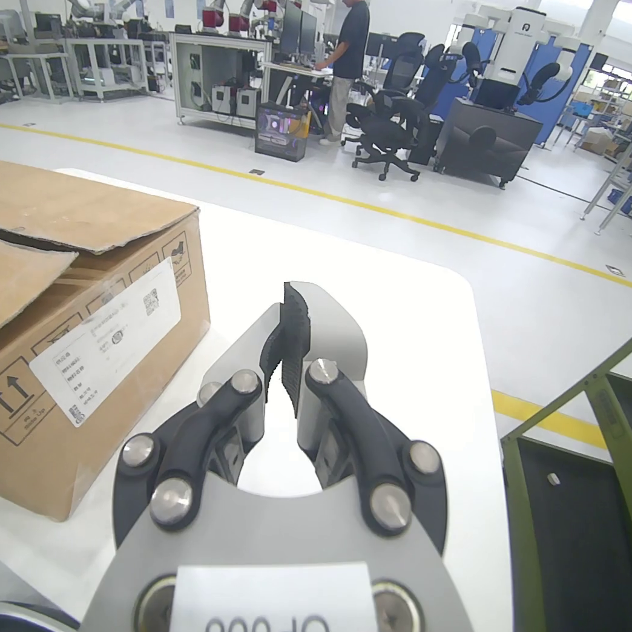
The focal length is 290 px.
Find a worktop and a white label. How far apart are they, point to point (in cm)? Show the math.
Worktop: at (395, 312), depth ≈ 44.9 cm
White label: at (105, 341), depth ≈ 20.9 cm
Gap across the image ≈ 30.2 cm
Depth gap = 44.9 - 20.9 = 24.0 cm
Distance = √(gap across the image² + depth gap²) = √(30.2² + 24.0²) = 38.6 cm
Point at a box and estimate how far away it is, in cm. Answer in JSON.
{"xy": [51, 299], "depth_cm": 17.3}
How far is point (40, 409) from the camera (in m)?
0.173
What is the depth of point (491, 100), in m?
2.892
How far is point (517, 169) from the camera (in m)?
2.970
